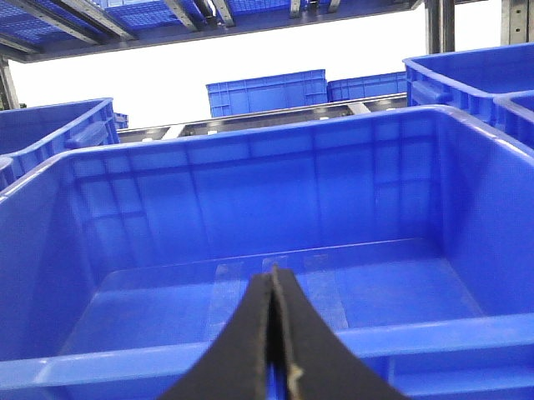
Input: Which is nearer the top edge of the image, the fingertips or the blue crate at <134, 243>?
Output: The blue crate at <134, 243>
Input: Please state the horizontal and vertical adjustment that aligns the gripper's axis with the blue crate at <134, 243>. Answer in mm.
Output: Left: 162 millimetres, down: 164 millimetres
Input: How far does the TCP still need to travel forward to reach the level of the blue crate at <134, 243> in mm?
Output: 345 millimetres
